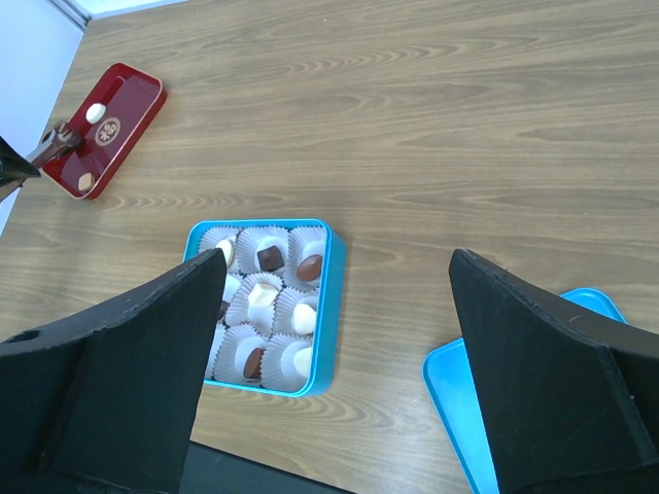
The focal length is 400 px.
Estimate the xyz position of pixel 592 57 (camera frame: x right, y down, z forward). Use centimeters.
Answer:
(28.9, -21.6, 44.5)

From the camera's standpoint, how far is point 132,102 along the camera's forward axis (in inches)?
27.43

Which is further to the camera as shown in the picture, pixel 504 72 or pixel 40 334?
pixel 504 72

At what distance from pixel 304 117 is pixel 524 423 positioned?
1.713 feet

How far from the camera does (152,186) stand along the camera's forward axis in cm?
61.7

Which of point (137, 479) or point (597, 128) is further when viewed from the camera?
point (597, 128)

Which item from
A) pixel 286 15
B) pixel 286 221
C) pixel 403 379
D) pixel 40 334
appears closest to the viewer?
pixel 40 334

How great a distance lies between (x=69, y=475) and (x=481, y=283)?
106mm

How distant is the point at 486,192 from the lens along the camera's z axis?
44.0cm

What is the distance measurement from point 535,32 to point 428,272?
0.32 m

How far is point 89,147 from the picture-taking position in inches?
27.53

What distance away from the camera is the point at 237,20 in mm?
673

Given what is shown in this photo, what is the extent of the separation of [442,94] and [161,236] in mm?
429

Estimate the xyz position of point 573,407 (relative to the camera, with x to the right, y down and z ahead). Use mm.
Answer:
(44, 29, 74)

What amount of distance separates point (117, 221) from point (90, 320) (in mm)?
611

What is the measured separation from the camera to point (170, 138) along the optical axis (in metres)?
0.64

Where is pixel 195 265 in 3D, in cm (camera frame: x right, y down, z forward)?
(-4.3, 0.5, 12.4)

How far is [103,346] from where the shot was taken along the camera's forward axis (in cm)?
7.7

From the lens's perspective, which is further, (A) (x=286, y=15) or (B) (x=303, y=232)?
(A) (x=286, y=15)

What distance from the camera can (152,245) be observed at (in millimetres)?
580

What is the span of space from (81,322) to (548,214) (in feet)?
1.41

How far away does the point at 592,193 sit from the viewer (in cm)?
40.2

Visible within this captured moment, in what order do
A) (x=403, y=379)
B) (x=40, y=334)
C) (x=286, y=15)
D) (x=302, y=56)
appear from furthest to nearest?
(x=286, y=15), (x=302, y=56), (x=403, y=379), (x=40, y=334)
